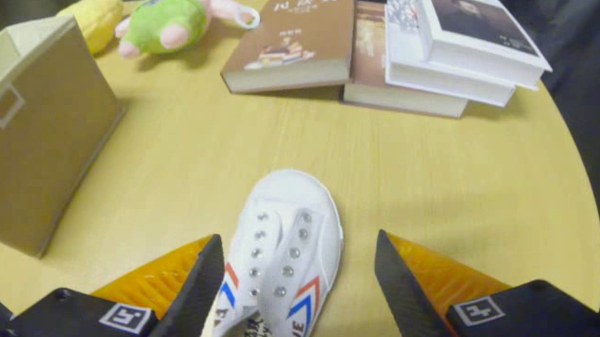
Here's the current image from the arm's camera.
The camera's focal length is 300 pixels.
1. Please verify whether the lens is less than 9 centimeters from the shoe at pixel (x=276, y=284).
nope
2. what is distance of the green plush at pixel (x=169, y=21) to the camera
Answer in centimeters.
36.4 centimeters
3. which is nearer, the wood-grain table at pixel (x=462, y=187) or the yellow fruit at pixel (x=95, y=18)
the wood-grain table
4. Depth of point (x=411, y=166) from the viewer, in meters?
0.324 meters
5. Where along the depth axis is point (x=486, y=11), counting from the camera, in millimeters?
339 millimeters
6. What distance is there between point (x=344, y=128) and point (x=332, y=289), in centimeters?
20.7 centimeters
